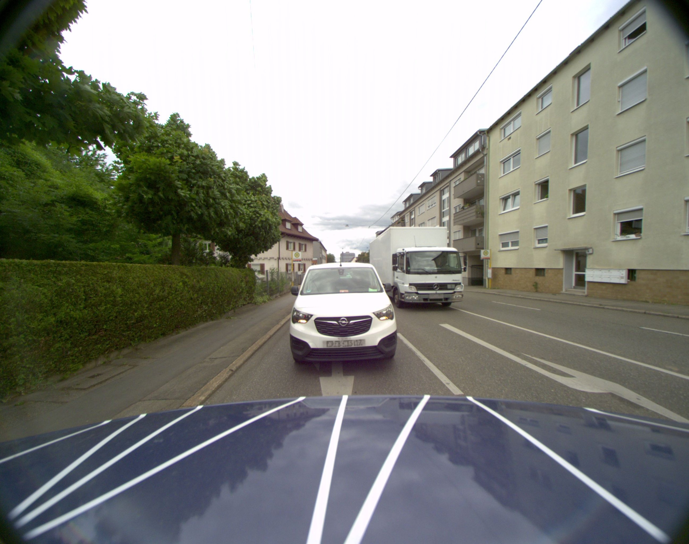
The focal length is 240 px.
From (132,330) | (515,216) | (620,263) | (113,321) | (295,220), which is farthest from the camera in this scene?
(295,220)

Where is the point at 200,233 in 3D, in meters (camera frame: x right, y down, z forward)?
(-3.77, -1.08, 6.26)

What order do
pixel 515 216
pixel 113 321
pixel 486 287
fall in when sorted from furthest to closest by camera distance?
pixel 486 287 > pixel 515 216 > pixel 113 321

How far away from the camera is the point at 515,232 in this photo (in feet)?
58.1

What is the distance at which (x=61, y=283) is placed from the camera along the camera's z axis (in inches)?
130

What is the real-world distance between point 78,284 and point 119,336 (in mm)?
1083

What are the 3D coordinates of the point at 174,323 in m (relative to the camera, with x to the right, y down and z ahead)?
(-3.84, 1.08, 5.42)

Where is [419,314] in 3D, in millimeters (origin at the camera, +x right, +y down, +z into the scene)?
(2714, 1477, 8967)

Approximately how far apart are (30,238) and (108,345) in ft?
27.3

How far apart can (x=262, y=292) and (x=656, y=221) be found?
1732 cm

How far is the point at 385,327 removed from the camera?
3886 mm

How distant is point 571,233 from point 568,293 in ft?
11.0

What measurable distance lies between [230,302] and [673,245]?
16774 millimetres

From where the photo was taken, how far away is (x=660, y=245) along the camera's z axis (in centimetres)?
971

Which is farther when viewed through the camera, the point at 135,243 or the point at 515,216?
the point at 515,216

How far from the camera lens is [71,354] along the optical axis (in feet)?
11.1

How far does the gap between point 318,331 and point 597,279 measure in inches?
611

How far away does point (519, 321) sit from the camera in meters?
7.73

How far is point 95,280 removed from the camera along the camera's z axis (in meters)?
3.78

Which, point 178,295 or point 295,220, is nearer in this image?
point 178,295

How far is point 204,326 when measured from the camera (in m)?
6.86

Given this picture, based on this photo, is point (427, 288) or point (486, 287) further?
point (486, 287)

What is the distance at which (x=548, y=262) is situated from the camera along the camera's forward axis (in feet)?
48.9
